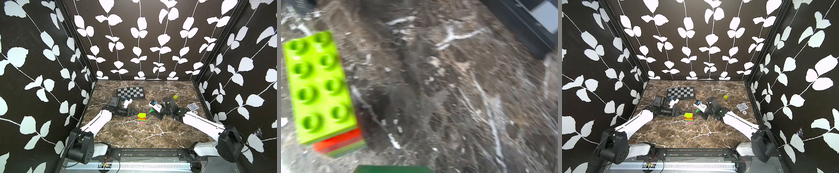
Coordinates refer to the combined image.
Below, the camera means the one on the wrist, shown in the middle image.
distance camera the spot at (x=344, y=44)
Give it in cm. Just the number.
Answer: 27.9
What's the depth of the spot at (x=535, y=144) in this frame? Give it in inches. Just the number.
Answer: 10.6
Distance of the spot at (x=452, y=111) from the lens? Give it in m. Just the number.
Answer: 0.270
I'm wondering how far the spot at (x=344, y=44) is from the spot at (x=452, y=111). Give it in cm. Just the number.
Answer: 15.3
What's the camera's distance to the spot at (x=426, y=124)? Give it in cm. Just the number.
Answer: 26.1
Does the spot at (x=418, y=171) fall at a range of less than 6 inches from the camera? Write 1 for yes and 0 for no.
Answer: 1
